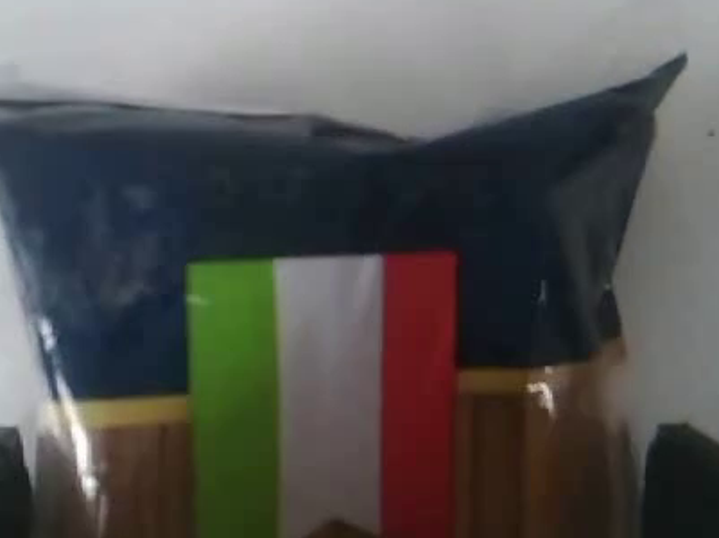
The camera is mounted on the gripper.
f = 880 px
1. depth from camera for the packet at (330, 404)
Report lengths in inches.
3.8 inches
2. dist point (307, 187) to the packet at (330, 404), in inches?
0.9 inches
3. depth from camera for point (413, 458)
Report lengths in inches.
3.9 inches
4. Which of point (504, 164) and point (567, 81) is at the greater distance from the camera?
point (567, 81)
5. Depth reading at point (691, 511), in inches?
4.2 inches
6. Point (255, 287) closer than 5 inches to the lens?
yes
